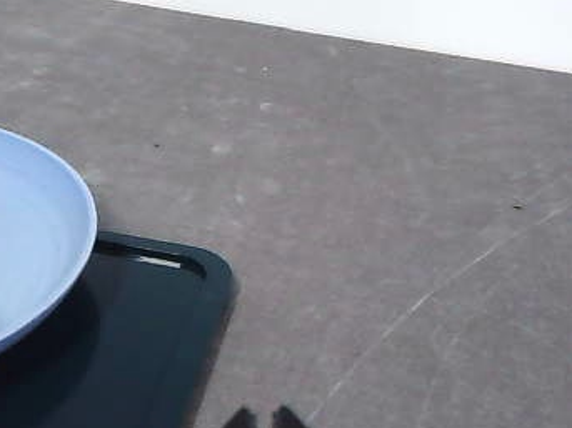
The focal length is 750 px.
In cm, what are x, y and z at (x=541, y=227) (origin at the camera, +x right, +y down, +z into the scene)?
(14.7, 0.8, 44.0)

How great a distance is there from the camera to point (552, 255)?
1.354ft

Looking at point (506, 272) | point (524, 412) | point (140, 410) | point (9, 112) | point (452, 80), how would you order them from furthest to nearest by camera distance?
1. point (452, 80)
2. point (9, 112)
3. point (506, 272)
4. point (524, 412)
5. point (140, 410)

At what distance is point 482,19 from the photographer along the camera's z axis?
679 millimetres

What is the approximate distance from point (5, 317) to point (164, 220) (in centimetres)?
11.2

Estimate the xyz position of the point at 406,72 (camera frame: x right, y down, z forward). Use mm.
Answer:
(101, -119, 643)

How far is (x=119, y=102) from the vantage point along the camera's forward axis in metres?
0.516

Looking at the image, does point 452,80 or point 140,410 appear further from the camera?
point 452,80

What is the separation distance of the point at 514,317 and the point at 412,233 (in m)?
0.077

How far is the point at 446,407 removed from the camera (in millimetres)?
300

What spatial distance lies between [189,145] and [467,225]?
6.95 inches

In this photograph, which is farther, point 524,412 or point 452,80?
point 452,80

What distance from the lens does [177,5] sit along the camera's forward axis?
0.709m

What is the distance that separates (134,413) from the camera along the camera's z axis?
0.272 meters

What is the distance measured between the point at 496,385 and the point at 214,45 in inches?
16.37

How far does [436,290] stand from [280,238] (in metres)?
0.083

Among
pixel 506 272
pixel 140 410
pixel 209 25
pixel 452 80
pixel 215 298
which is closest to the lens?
pixel 140 410

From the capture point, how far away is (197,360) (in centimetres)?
29.7

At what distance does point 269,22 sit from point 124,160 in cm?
30.9

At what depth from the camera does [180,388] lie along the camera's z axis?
28.1 cm

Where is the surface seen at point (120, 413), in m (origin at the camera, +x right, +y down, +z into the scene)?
(-0.060, 0.073, 0.271)

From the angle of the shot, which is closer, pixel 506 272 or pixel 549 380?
pixel 549 380

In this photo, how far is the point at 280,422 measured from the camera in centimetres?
10.9
